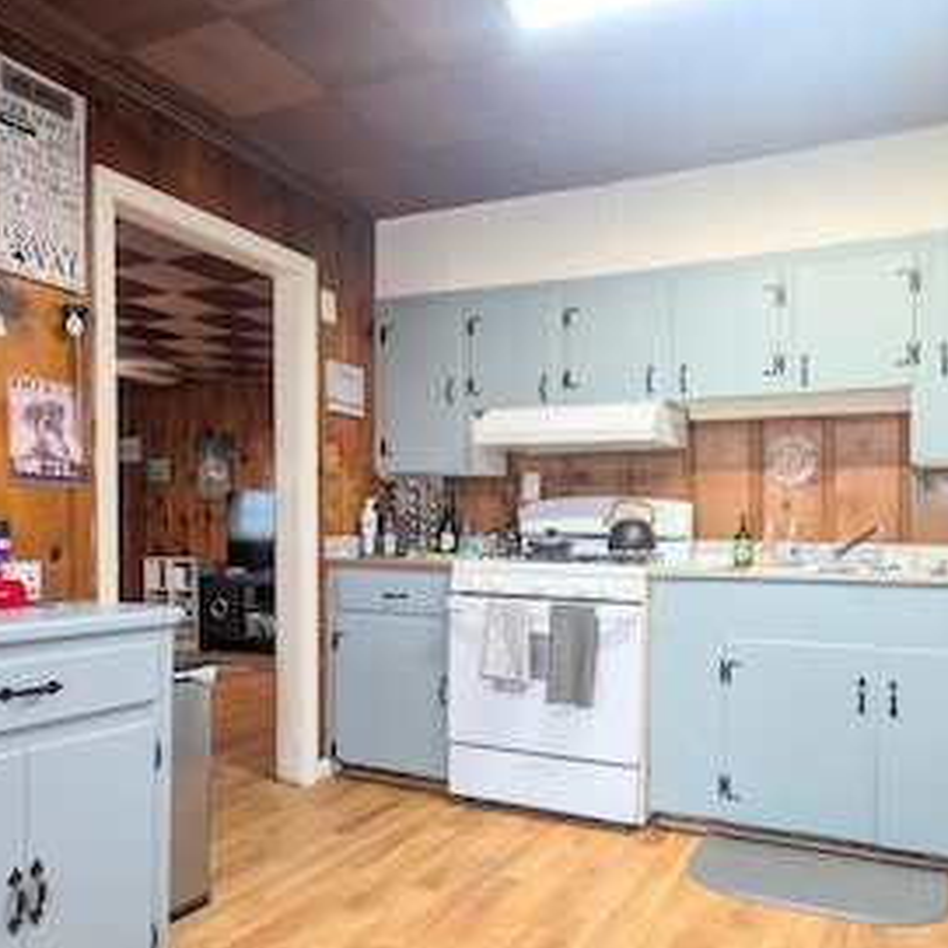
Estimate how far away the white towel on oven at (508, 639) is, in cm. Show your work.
Edge pixels: (505, 599), (505, 689)
Actual size: about 33.4 cm
Apparent size = 689 - 599 = 90 px
Focal length: about 810 px
Depth = focal length * actual size / apparent size = 810 * 33.4 / 90 = 300.6 cm
